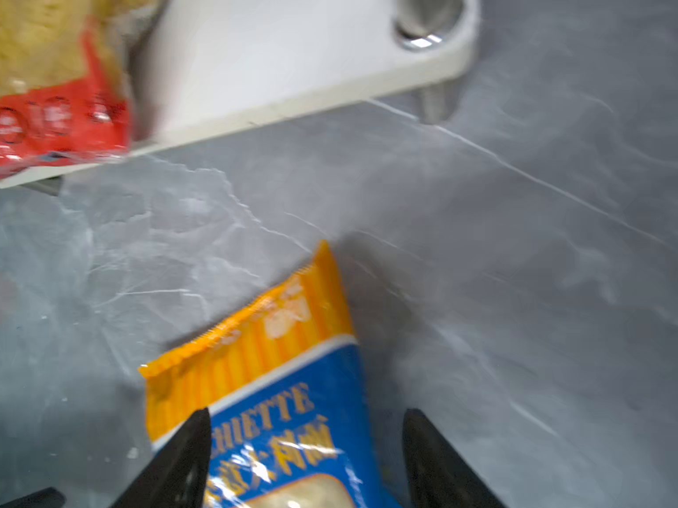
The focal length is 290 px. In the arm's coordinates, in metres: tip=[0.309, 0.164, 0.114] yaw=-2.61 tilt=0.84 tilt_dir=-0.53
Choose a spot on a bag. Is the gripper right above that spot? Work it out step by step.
Bag: at (271, 369)
Spot straight below the gripper: (349, 396)
Error right in the image ≈ -0.041 m
Error up in the image ≈ 0.009 m
Image right, in the arm's axes = (cos(yaw), sin(yaw)) = (cos(-2.61), sin(-2.61)) = (-0.862, -0.507)
Image up, in the arm's axes = (-sin(yaw), cos(yaw)) = (0.507, -0.862)
Move = error right × image right + error up × image up = -0.041 × (-0.862, -0.507) + 0.009 × (0.507, -0.862) = (0.040, 0.013) m
New position = tip + move = (0.309, 0.164) + (0.040, 0.013) = (0.349, 0.177) m
Distance to move = √(0.040² + 0.013²) = 0.042 m
Lined up (within 0.02 m)? 0.042 ≥ 0.02, so no
